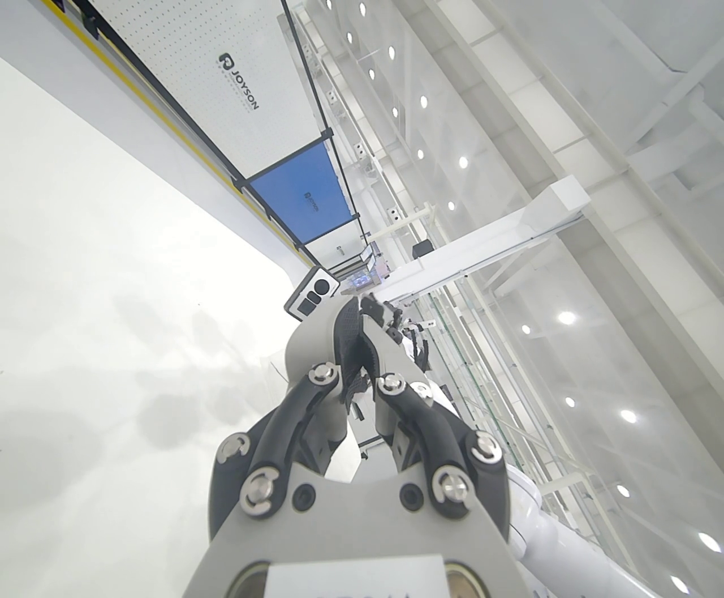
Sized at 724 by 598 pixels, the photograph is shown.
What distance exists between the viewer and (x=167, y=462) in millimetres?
217

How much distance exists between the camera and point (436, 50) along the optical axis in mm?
4122

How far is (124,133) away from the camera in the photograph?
1.312m

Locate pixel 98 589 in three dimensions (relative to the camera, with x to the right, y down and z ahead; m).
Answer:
(-0.156, 0.162, 0.139)

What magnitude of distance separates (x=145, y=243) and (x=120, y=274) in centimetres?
6.8

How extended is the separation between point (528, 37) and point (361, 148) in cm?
309.9

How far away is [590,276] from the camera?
3214 mm

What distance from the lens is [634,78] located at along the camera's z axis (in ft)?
7.310

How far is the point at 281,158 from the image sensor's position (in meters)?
2.374

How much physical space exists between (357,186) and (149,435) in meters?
5.970

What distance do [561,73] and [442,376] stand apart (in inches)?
191.96

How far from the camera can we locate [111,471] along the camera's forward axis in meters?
0.178

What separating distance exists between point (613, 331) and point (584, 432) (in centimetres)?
192.6

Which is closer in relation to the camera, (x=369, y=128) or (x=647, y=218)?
(x=647, y=218)

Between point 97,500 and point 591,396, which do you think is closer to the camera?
point 97,500

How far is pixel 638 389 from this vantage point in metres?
2.977

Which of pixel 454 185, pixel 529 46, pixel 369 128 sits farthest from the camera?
pixel 369 128

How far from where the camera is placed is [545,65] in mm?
3097

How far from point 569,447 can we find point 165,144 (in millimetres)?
6498

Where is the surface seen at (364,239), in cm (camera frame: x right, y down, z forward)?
(8.0, -114.0, 373.5)

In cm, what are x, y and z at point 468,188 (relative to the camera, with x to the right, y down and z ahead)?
(192.8, -227.8, 447.2)

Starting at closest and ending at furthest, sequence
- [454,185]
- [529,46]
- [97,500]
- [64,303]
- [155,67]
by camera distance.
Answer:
[97,500]
[64,303]
[155,67]
[529,46]
[454,185]

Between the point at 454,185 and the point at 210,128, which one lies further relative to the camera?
the point at 454,185
